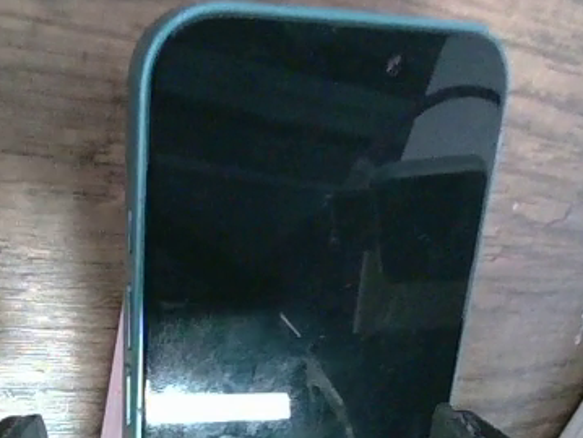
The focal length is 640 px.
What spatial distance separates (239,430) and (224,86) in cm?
5.9

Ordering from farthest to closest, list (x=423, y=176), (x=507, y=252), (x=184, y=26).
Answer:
(x=507, y=252) > (x=423, y=176) > (x=184, y=26)

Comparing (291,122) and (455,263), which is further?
(455,263)

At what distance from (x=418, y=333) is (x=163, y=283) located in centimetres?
5.4

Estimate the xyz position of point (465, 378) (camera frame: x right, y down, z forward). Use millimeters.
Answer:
(47, 43, 177)

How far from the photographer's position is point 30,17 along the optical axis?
9.5 centimetres

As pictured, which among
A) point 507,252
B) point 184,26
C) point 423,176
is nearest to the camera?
point 184,26

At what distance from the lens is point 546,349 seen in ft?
0.64

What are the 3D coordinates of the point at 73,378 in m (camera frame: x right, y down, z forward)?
(-0.040, 0.030, 0.114)

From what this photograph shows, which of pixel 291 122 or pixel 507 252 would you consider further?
pixel 507 252

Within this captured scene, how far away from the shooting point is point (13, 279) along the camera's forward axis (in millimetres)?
104

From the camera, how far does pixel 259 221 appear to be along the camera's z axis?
0.330 ft

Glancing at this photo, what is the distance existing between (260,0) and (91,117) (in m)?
0.04

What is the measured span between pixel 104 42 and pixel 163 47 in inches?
0.89

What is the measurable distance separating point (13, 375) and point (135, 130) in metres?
0.05

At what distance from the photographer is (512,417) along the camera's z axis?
194mm

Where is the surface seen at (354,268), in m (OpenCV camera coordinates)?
(0.011, 0.009, 0.113)

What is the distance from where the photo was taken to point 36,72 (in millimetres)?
98

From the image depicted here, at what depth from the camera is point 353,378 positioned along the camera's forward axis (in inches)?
4.72

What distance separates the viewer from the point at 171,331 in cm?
9.9

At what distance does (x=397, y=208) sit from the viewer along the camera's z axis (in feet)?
0.37
